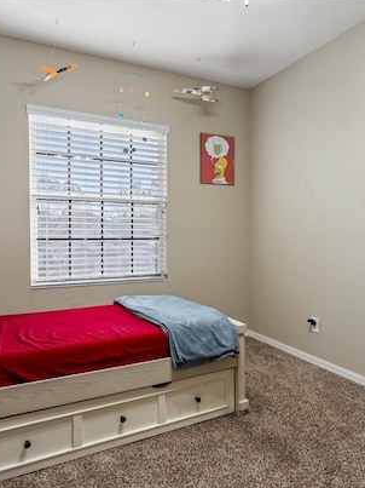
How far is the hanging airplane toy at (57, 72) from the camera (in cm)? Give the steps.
Edges: (42, 70), (77, 66)
Real size: about 25.6 cm
Apparent size = sqrt((77 - 42)^2 + (70 - 66)^2) = 35 px
Focal length: about 360 px
Depth = focal length * real size / apparent size = 360 * 25.6 / 35 = 263.3 cm
